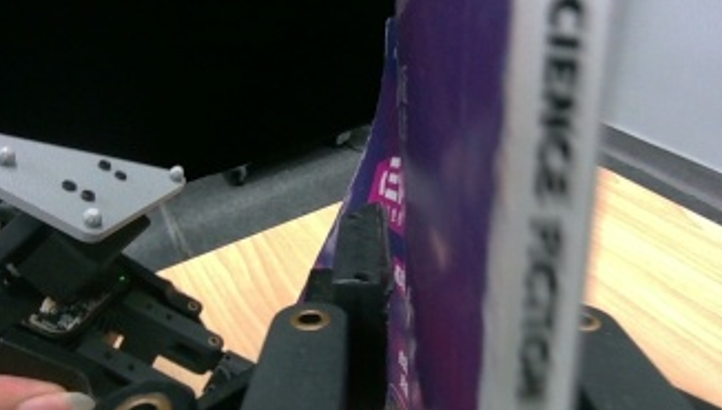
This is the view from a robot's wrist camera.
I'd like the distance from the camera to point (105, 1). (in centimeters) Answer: Approximately 107.4 cm.
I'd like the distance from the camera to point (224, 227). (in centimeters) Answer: Approximately 145.6 cm.
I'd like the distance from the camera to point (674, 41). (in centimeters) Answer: Approximately 132.9 cm.
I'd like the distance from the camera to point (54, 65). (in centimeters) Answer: Approximately 109.2 cm.
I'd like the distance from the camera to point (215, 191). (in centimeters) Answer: Approximately 161.5 cm.
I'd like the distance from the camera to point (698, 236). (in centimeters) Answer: Approximately 39.0 cm.
